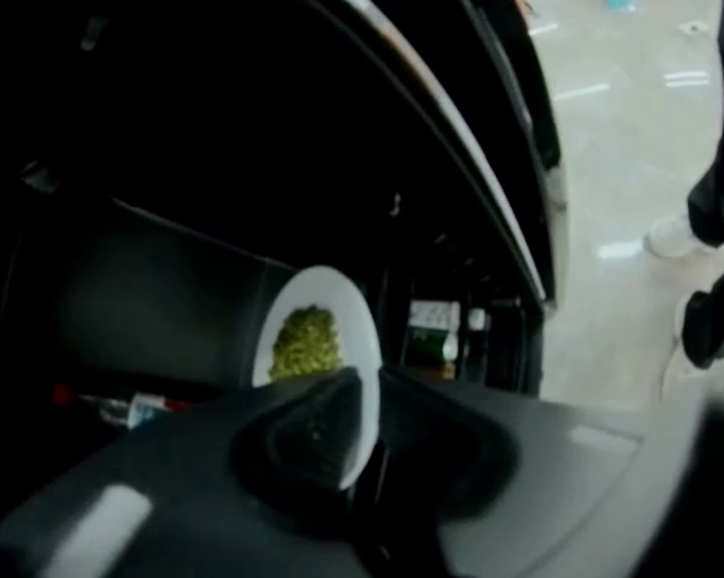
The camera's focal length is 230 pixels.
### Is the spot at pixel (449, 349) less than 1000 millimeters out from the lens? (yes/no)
yes

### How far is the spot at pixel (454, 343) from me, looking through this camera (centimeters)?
43.0 centimeters

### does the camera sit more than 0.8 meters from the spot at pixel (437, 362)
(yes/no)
no

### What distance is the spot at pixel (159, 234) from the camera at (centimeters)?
22.1 centimeters

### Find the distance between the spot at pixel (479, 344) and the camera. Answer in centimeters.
45.5 centimeters

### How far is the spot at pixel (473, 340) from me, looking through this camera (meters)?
0.452 meters

